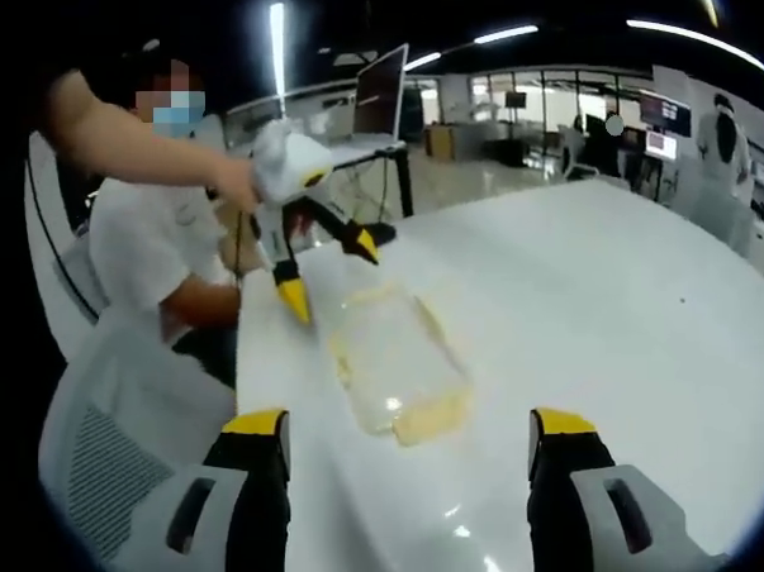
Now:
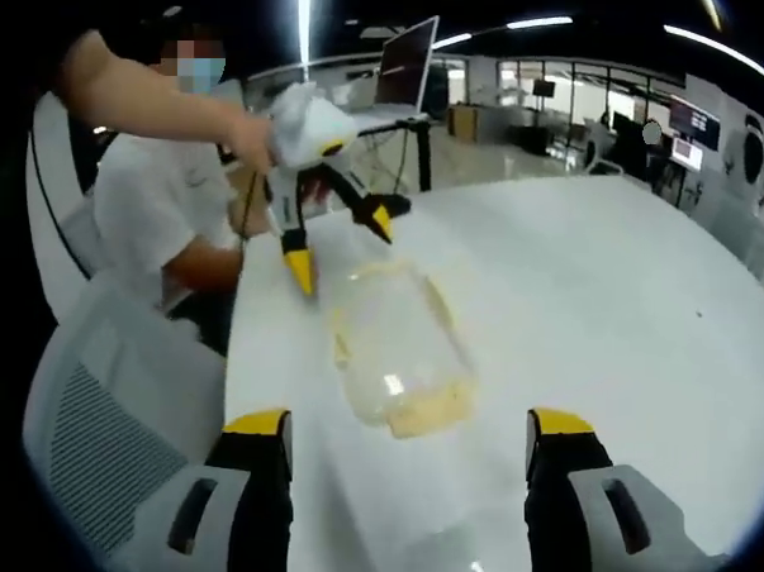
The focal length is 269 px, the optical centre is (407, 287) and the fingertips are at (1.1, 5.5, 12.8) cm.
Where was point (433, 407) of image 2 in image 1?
[433, 415]
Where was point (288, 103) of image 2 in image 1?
[269, 139]
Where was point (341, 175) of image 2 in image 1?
[323, 206]
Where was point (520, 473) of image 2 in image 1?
[521, 474]
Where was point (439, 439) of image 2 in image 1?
[440, 445]
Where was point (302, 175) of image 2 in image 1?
[286, 208]
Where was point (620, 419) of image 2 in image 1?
[619, 419]
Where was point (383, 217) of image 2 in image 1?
[367, 241]
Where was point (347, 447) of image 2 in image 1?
[355, 458]
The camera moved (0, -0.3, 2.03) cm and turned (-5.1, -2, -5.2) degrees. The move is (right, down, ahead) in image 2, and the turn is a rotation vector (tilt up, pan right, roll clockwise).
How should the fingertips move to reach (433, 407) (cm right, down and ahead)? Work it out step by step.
Match in image 1: (433, 415)
Lens distortion: too large to triangulate
Depth by eye ~ 19.7 cm
Right of the camera ~ 2.1 cm
Down from the camera ~ 9.5 cm
Offset = (right, down, depth) - fingertips = (2.1, 9.5, 19.7) - (1.1, 5.5, 12.8) = (1.0, 4.0, 6.9) cm
Between the fingers? no
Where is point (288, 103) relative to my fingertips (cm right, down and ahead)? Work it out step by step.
Match in image 1: (269, 139)
Lens distortion: too large to triangulate
Depth by eye ~ 16.9 cm
Right of the camera ~ -9.9 cm
Down from the camera ~ -15.4 cm
Offset = (right, down, depth) - fingertips = (-9.9, -15.4, 16.9) - (1.1, 5.5, 12.8) = (-11.0, -20.9, 4.1) cm
Between the fingers? no
